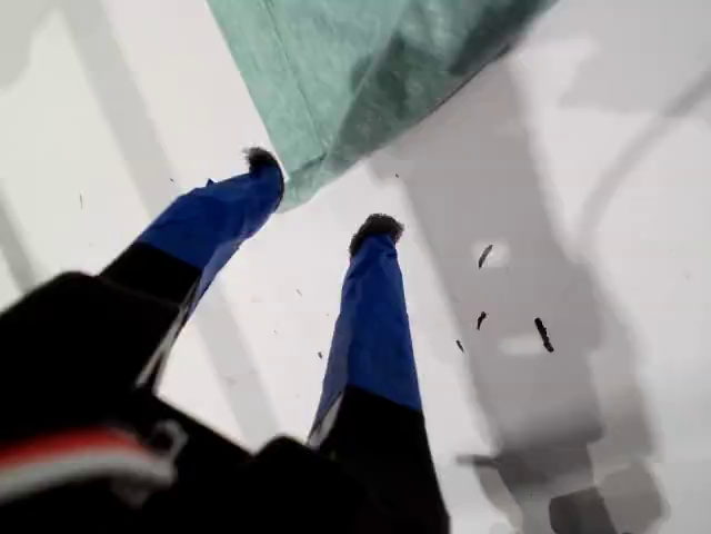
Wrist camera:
> Depth reading at the cloth at 367,67?
21.5 cm
> How far away does the surface at 519,500 sit from the point where this was shot?
28.7 cm
> distance from camera to the surface at 658,492?
24.8 cm
